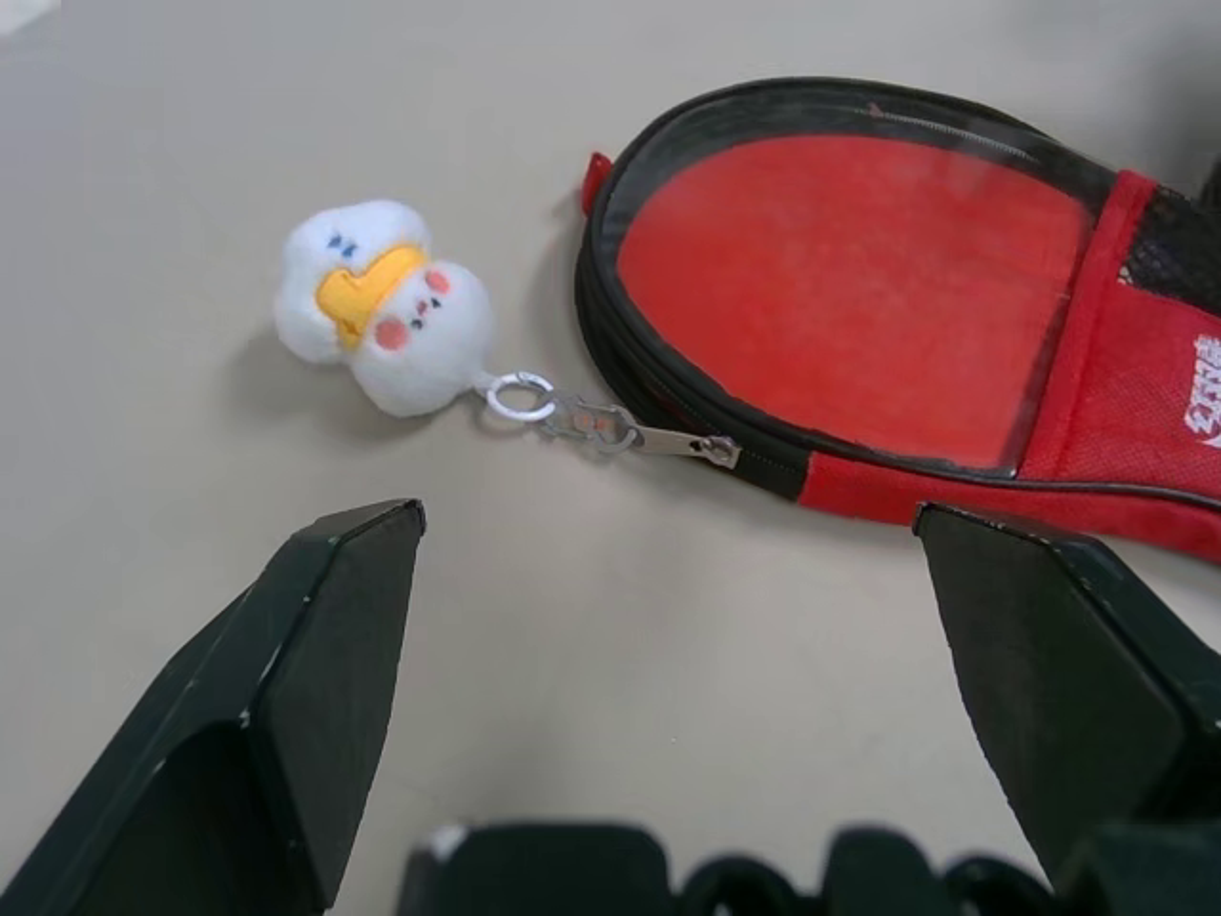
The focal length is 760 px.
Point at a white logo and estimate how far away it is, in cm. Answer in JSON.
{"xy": [1202, 418], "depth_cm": 20.2}
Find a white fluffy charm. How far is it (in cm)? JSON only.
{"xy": [367, 300], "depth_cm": 19.7}
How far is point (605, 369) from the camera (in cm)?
22.0
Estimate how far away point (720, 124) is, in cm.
26.5
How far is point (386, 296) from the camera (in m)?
0.198
